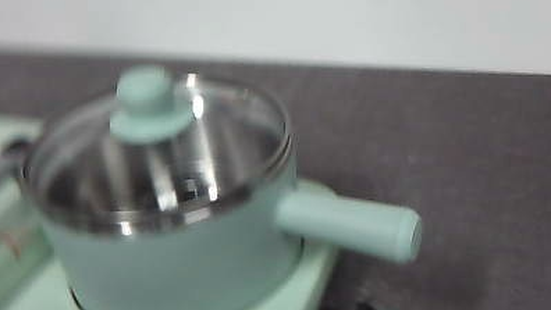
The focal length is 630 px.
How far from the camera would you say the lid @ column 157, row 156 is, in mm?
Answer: 366 mm, roughly.
